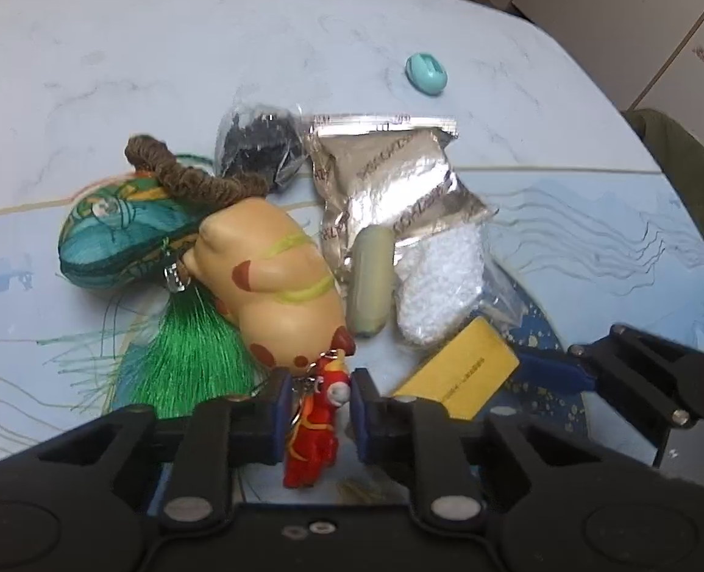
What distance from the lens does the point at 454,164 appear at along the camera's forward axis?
0.298 m

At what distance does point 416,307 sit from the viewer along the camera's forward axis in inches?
7.86

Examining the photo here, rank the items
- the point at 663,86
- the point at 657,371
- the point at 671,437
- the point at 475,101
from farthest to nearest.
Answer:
the point at 663,86
the point at 475,101
the point at 657,371
the point at 671,437

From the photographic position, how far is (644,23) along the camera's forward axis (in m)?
1.461

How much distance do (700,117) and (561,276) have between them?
1842mm

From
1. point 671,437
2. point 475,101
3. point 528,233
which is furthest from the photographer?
point 475,101

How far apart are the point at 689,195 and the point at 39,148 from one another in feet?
2.243

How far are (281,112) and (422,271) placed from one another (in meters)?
0.118

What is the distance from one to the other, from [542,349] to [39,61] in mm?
361

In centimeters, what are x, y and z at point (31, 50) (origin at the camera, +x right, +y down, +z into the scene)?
(-23.3, -17.3, 23.8)

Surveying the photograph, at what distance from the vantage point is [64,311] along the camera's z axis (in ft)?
0.570

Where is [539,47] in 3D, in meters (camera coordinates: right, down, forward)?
(0.240, -0.295, 0.478)

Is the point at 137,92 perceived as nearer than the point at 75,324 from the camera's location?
No

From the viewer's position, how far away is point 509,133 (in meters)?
0.343

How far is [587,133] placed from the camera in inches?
15.66

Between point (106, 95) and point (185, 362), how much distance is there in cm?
18.4

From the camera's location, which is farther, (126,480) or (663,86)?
(663,86)

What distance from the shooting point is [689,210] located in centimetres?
47.1

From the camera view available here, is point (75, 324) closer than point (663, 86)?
Yes

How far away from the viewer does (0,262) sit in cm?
17.1

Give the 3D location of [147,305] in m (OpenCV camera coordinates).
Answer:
(-0.091, 0.009, 0.188)

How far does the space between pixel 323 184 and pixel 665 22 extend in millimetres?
2086

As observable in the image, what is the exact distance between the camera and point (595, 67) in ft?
5.916
